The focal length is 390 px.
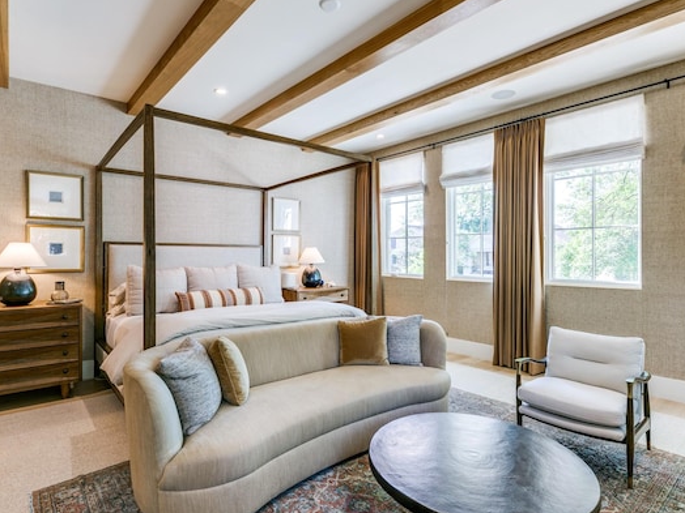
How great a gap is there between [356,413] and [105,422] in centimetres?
201

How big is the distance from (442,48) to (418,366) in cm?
255

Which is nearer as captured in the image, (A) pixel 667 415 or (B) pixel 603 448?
(B) pixel 603 448

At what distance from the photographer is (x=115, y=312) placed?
3.67 m

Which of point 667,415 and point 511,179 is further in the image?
point 511,179

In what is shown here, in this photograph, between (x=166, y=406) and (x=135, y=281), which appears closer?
(x=166, y=406)

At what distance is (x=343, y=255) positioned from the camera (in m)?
6.31

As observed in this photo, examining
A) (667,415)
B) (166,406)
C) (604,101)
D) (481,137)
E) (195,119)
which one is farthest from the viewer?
(481,137)

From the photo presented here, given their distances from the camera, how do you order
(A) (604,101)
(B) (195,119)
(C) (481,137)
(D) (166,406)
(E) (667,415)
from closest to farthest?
(D) (166,406) < (B) (195,119) < (E) (667,415) < (A) (604,101) < (C) (481,137)

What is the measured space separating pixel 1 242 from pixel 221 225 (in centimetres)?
213

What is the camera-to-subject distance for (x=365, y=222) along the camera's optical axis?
6146 millimetres

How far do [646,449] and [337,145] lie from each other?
4825 millimetres

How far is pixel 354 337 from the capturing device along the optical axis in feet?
10.2

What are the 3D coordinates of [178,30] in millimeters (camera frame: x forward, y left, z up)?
(2837, 1223, 1683)

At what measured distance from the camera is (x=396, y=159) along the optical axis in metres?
5.93

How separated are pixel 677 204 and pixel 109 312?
5.38 m

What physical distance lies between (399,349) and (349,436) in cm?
91

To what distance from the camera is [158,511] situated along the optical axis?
5.65 ft

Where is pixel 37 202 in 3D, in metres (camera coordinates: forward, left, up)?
(3.70, 2.98, 0.52)

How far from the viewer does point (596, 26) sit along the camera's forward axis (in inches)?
111

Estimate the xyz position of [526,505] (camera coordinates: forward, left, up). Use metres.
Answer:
(1.44, -0.67, -0.91)

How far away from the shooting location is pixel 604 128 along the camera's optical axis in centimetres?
387

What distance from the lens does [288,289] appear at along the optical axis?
514cm
